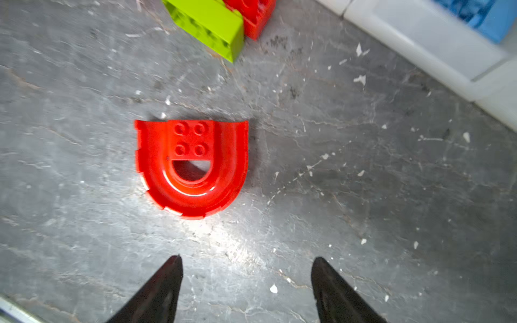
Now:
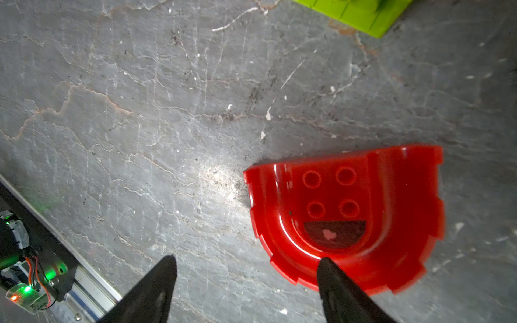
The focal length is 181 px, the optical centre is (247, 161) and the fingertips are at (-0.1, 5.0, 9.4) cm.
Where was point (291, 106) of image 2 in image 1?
[183, 97]
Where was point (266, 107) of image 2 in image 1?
[166, 96]
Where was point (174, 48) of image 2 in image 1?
[91, 41]
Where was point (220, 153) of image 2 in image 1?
[128, 128]
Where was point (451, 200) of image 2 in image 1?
[272, 158]
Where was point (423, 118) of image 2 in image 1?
[256, 110]
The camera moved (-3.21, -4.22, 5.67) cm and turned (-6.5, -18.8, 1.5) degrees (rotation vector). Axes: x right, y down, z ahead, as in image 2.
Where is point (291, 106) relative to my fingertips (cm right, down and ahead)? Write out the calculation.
Same point in image 1: (183, 97)
Lens distortion: small
Without the rotation = (183, 97) rotated by (6.5, 18.8, -1.5) degrees = (242, 78)
Shift in x = 242 - 291 = -49 px
Pixels from centre = 242 - 247 = -5 px
Depth = (focal length * move right - pixels from centre * move ahead) / shift = (181 * (-3.21) - (-5) * 5.67) / (-49) = (-581.01 - (-28.35)) / (-49) = -552.66 / (-49) = 11.3 cm
Right of the camera ~ 2.7 cm
Down from the camera ~ -3.2 cm
Offset = (right, down, depth) - fingertips = (2.7, -3.2, 11.3) - (-0.1, 5.0, 9.4) = (2.8, -8.2, 1.9) cm
Between the fingers? no
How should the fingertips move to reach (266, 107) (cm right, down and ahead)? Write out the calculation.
Same point in image 1: (166, 96)
Lens distortion: small
Without the rotation = (166, 96) rotated by (6.5, 18.8, -1.5) degrees = (226, 80)
Shift in x = 226 - 266 = -40 px
Pixels from centre = 226 - 247 = -21 px
Depth = (focal length * move right - pixels from centre * move ahead) / shift = (181 * (-3.21) - (-21) * 5.67) / (-40) = (-581.01 - (-119.07)) / (-40) = -461.94 / (-40) = 11.5 cm
Right of the camera ~ 1.2 cm
Down from the camera ~ -3.2 cm
Offset = (right, down, depth) - fingertips = (1.2, -3.2, 11.5) - (-0.1, 5.0, 9.4) = (1.3, -8.2, 2.1) cm
Between the fingers? no
